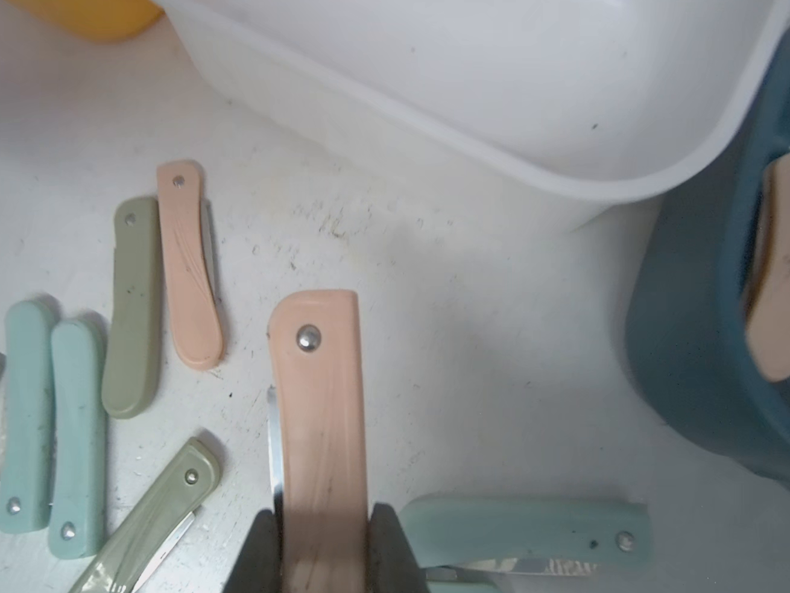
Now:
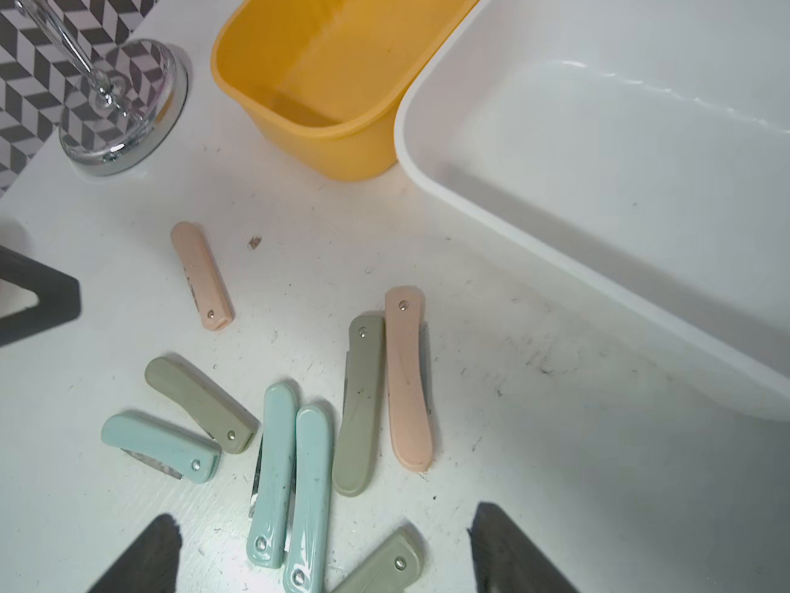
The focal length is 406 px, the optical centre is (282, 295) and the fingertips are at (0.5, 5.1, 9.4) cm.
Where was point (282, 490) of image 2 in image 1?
[38, 432]
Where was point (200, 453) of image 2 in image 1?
out of view
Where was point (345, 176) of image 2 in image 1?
[99, 34]
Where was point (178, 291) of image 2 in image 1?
out of view
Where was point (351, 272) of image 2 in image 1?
[116, 154]
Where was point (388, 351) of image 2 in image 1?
[163, 237]
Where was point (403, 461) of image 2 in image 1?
[189, 362]
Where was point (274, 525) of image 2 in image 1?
[31, 477]
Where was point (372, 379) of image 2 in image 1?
[144, 273]
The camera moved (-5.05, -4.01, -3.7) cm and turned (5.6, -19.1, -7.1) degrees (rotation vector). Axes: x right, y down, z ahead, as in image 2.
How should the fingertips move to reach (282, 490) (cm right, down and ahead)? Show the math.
Match in image 1: (38, 432)
Lens distortion: small
With the camera's turn undone = (38, 432) rotated by (-5.6, 19.1, 7.1) degrees = (176, 436)
Shift in x = 176 - 282 = -106 px
Pixels from centre = 176 - 282 = -106 px
Depth = (focal length × move right - pixels from centre × move ahead) / shift = (406 × (-5.05) - (-106) × (-3.7)) / (-106) = (-2050.3 - 392.2) / (-106) = -2442.5 / (-106) = 23.0 cm
Right of the camera ≈ 0.0 cm
Down from the camera ≈ 10.3 cm
Offset = (right, down, depth) - fingertips = (0.0, 10.3, 23.0) - (0.5, 5.1, 9.4) = (-0.5, 5.2, 13.6) cm
Would the fingertips close on that exact spot? no
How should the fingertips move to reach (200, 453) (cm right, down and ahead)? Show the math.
Match in image 1: out of view, so can't triangulate
Depth ≈ 25.8 cm
Right of the camera ≈ -5.2 cm
Down from the camera ≈ 9.4 cm
Offset = (right, down, depth) - fingertips = (-5.2, 9.4, 25.8) - (0.5, 5.1, 9.4) = (-5.7, 4.3, 16.4) cm
Would the fingertips close on that exact spot? no
